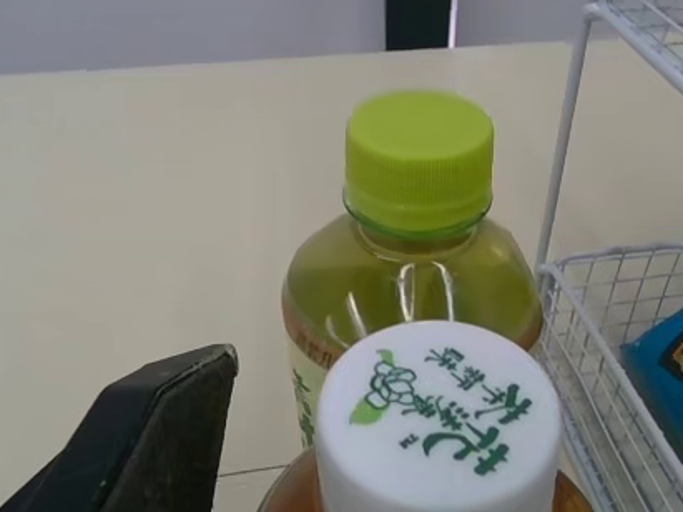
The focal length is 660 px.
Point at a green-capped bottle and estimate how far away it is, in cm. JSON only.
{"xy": [414, 251], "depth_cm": 13.2}
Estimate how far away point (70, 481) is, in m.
0.06
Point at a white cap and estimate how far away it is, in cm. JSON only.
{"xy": [436, 414], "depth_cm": 7.3}
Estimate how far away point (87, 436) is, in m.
0.07
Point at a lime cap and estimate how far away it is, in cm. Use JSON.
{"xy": [417, 143], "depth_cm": 12.2}
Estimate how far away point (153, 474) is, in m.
0.07
